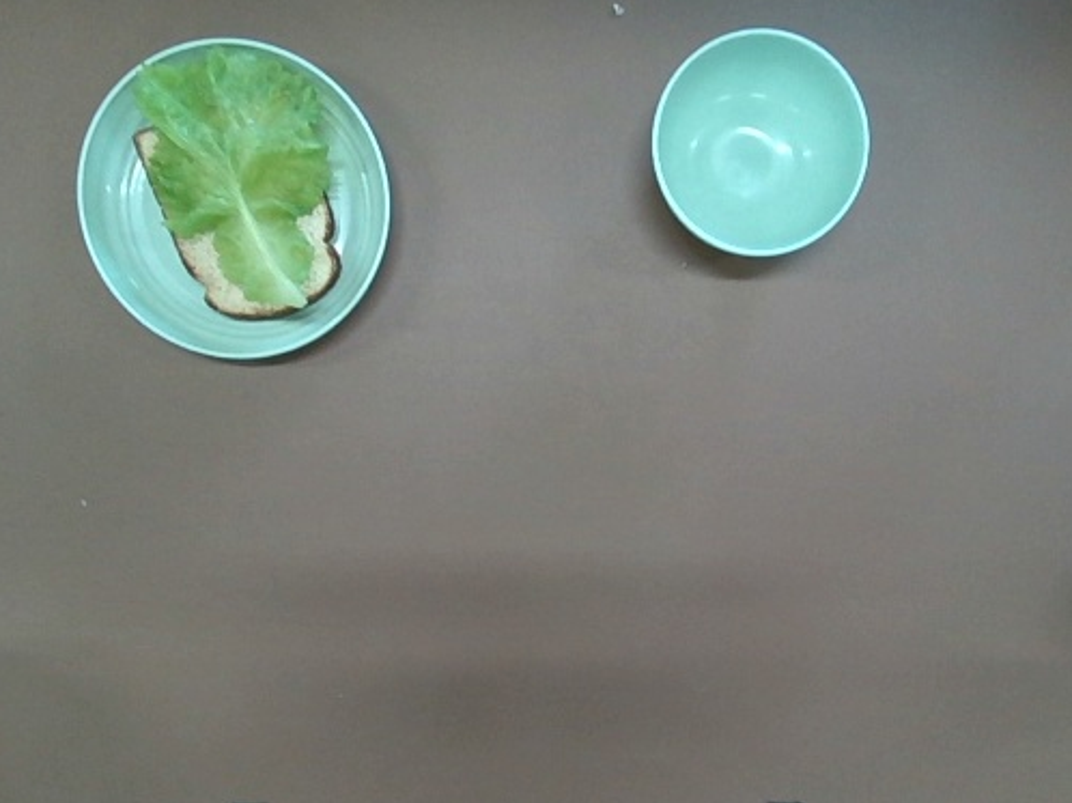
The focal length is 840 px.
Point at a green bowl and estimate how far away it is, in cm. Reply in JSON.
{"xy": [760, 125], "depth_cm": 54.3}
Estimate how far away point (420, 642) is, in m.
0.60
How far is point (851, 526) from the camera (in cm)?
59.7
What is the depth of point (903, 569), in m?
0.60
